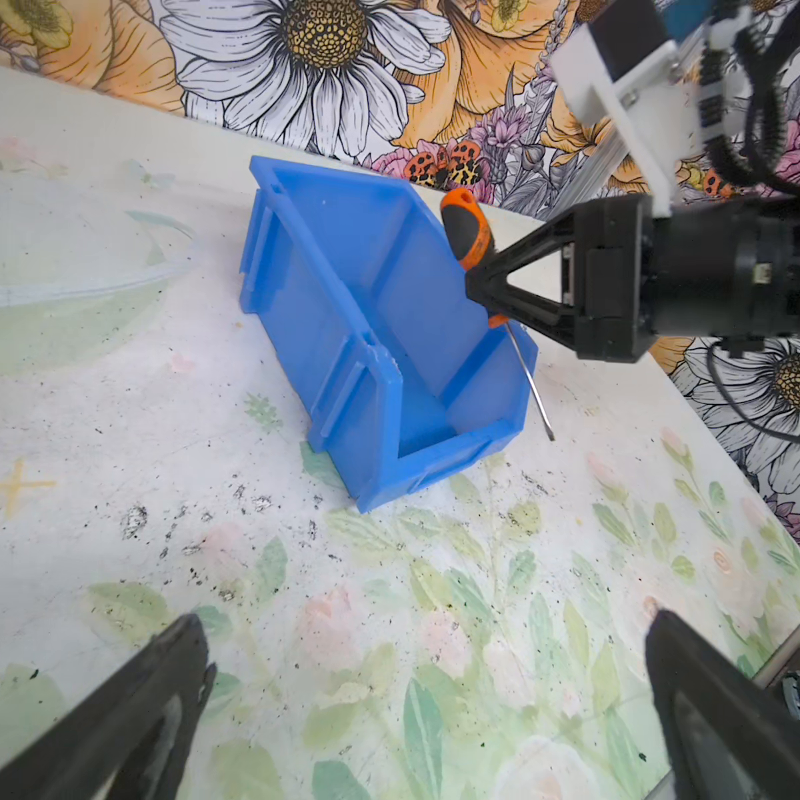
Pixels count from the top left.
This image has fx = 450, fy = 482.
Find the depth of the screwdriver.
That's 10.3 inches.

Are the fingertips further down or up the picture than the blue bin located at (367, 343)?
The fingertips are further down in the picture.

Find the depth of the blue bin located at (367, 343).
That's 10.7 inches.

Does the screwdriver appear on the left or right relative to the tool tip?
The answer is right.

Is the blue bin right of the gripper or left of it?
Left, no doubt.

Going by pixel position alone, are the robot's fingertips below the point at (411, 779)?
No.

